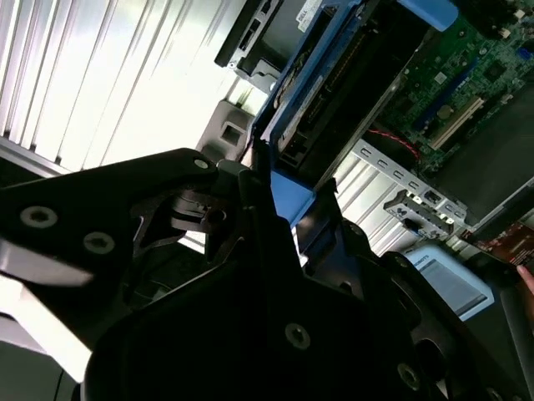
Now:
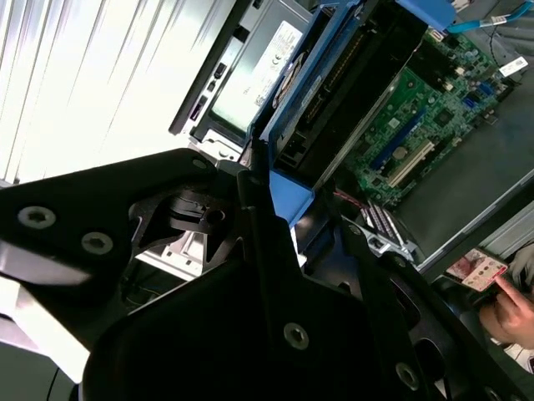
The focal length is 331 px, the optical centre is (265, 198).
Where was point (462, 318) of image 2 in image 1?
[502, 297]
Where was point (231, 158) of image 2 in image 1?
hidden
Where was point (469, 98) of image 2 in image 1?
[525, 49]
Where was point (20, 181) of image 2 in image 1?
[36, 148]
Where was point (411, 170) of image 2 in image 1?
[456, 131]
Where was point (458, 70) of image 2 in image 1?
[518, 13]
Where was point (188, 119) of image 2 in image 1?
[237, 48]
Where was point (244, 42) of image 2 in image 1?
out of view
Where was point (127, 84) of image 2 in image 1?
[155, 36]
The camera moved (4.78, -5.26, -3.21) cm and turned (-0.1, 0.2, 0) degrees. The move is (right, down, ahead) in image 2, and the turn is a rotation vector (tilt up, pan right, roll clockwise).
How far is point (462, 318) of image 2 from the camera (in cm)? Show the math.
Same point in image 1: (502, 297)
Lens distortion: small
With the camera's turn undone = (502, 297) rotated by (0.1, -0.2, 0) degrees = (500, 296)
Parallax in x = 500 - 462 = 38 px
Pixels from centre = 500 - 265 = 235 px
Depth = (focal length * move right - pixels from centre * move ahead) / parallax = (331 * 4.78 - 235 * (-3.21)) / 38 = (1582.18 - (-754.35)) / 38 = 2336.53 / 38 = 61.5 cm
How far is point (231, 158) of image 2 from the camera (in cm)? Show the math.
Same point in image 1: hidden, so can't triangulate
Depth ~ 32.6 cm
